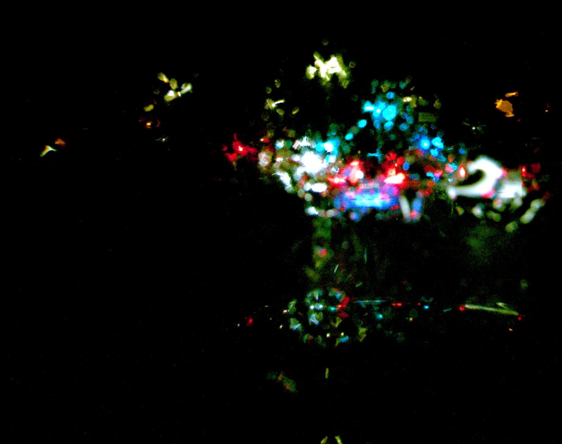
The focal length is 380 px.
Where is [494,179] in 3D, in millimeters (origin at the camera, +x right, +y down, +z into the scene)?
(4835, -866, 7924)

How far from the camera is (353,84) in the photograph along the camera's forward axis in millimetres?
69997

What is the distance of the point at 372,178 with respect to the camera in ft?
25.7

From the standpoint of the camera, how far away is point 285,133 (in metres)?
6.90

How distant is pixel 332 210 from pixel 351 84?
224 feet

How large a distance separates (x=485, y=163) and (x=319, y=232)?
420cm

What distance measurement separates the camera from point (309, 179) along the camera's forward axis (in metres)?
22.8

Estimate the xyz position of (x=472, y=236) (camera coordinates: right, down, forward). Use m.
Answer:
(4.24, 0.41, 8.03)

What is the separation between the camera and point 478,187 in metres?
8.09

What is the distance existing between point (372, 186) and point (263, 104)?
280 centimetres

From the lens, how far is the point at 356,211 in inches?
312

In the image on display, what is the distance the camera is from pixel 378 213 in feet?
25.6

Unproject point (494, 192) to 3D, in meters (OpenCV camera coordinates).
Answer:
(4.84, -0.56, 7.98)

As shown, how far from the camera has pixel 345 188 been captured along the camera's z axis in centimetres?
796

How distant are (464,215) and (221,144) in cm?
555

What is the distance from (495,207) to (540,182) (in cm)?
122

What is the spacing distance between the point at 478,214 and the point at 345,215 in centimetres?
316

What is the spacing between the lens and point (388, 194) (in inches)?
307
